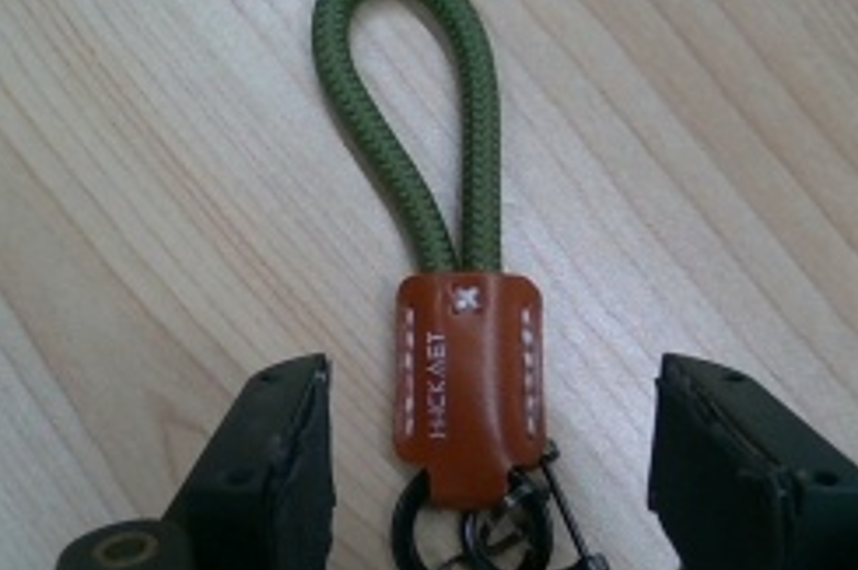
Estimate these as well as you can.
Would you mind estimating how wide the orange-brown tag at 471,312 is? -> Something like 2.4 cm.
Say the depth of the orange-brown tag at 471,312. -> About 12.8 cm.
